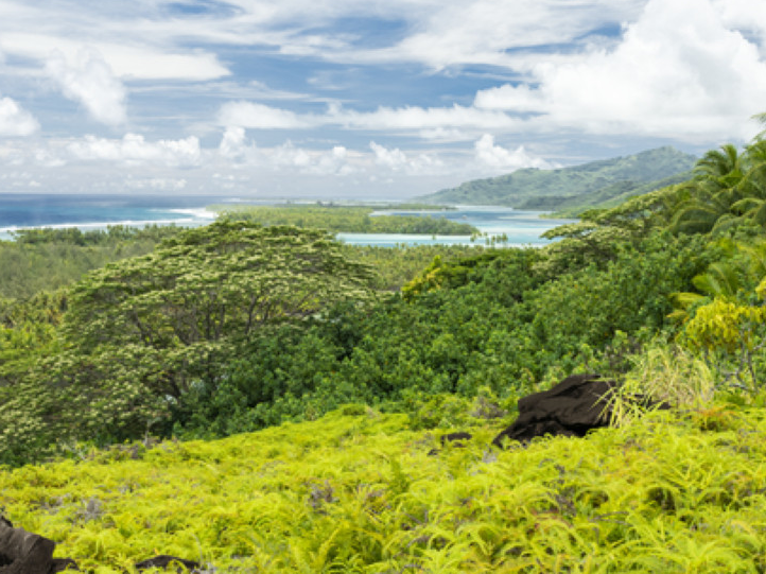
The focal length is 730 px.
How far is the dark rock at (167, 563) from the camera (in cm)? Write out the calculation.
Endpoints: (135, 564), (199, 564)
Physical span ≈ 30.1 cm
Apparent span = 199 - 135 = 64 px
Depth = focal length × physical span / apparent span = 730 × 30.1 / 64 = 343.3 cm
